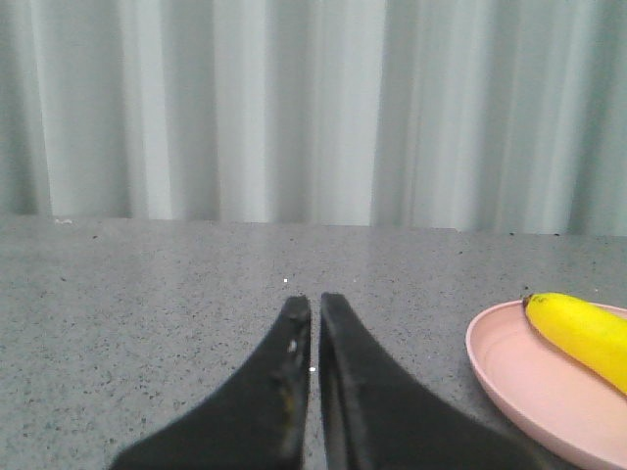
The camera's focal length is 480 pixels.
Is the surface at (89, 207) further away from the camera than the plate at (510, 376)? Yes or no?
yes
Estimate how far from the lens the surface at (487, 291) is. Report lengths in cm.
roughly 50.5 cm
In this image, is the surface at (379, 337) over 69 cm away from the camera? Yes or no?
no
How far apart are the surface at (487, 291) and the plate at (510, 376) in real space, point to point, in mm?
roughly 163 mm
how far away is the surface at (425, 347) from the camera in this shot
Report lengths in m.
roughly 0.394 m
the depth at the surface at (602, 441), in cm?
roughly 28.8 cm
